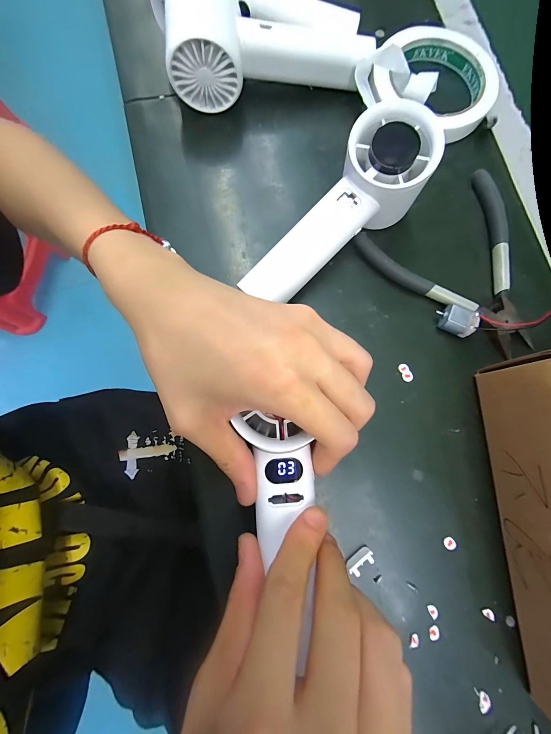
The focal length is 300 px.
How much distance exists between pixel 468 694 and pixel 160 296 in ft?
0.976

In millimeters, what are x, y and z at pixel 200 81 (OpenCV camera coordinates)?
(-57, -217, 227)

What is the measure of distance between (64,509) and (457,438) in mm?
361

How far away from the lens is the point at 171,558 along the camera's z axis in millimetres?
343

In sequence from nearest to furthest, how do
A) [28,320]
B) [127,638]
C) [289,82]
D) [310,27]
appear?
[310,27] < [289,82] < [127,638] < [28,320]

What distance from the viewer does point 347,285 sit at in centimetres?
23.1

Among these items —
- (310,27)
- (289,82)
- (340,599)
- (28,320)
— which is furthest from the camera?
(28,320)

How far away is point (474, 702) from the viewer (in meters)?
0.184

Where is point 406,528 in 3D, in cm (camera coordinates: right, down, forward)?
(8.9, 11.0, 20.3)

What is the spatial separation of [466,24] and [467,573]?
18.60 inches

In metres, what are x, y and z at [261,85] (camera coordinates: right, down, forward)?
(-0.012, -0.238, 0.252)

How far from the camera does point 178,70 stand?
21.7cm

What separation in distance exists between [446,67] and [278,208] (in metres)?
0.211

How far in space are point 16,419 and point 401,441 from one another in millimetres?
424

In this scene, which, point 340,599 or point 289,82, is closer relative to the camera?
point 340,599

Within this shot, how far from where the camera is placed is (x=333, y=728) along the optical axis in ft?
0.307

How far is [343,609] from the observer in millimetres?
122

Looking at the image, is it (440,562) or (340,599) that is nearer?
(340,599)

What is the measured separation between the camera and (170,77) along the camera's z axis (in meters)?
0.222

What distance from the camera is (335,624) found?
117 mm

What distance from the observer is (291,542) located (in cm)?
14.1

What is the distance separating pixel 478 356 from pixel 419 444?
8.3 centimetres
